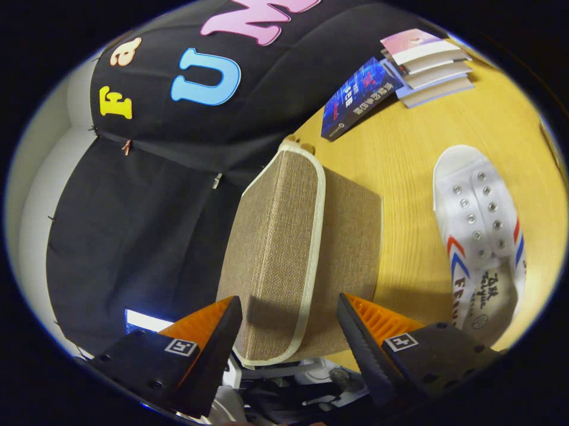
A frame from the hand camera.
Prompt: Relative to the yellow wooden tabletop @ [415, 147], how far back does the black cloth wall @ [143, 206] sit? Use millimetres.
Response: The black cloth wall @ [143, 206] is 679 mm farther back.

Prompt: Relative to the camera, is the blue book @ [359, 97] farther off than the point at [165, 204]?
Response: no

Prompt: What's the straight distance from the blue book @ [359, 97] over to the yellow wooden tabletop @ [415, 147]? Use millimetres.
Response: Straight line: 180 mm.

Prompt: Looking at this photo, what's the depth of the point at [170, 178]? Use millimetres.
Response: 1043 mm or so.

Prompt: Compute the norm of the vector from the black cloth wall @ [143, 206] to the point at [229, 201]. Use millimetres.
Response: My estimate is 537 mm.

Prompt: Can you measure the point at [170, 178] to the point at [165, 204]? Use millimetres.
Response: approx 196 mm

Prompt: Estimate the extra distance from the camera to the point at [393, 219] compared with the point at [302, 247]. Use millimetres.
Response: Around 58 mm deeper.

